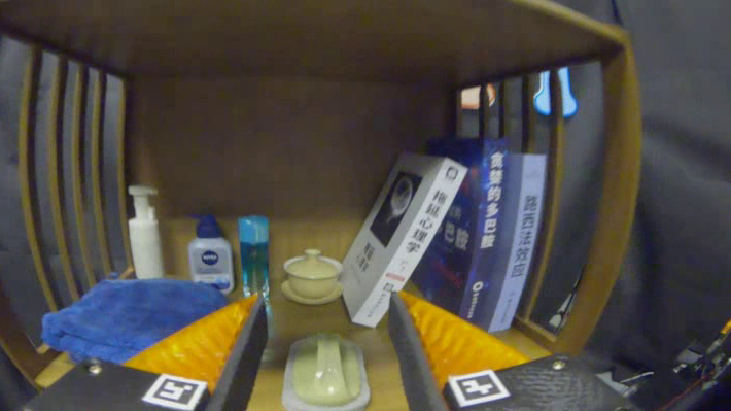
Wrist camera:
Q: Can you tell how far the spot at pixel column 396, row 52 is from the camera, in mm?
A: 339 millimeters.
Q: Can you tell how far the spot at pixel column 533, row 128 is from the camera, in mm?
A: 367 millimeters.
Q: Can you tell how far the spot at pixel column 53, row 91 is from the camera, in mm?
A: 208 millimeters.
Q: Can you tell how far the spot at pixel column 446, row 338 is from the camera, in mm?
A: 111 millimeters.
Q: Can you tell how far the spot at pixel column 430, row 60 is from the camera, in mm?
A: 368 millimeters.
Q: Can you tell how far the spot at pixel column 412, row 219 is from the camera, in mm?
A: 385 millimeters.
